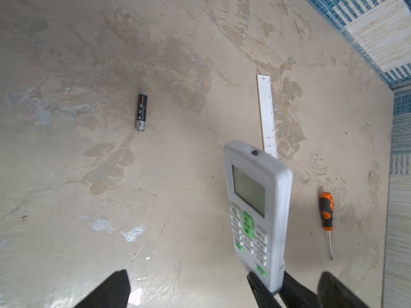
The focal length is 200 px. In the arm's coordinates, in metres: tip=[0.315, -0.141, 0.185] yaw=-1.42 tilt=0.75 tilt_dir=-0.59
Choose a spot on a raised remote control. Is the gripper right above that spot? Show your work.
Raised remote control: pixel (257, 209)
Going straight down, the gripper lands at: (143, 223)
Gap right in the picture: about 0.044 m
Gap up in the picture: about 0.028 m
Picture right, in the arm's axes = (cos(yaw), sin(yaw)) = (cos(-1.42), sin(-1.42)) = (0.150, -0.989)
Picture up, in the arm's axes = (-sin(yaw), cos(yaw)) = (0.989, 0.150)
Move = gap right * picture right + gap up * picture up = 0.044 * (0.150, -0.989) + 0.028 * (0.989, 0.150) = (0.034, -0.039) m
Target = tip + move = (0.315, -0.141) + (0.034, -0.039) = (0.349, -0.180) m
Distance to move = sqrt(0.034^2 + (-0.039)^2) = 0.052 m
Lined up (within 0.02 m)? 0.052 >= 0.02, so no
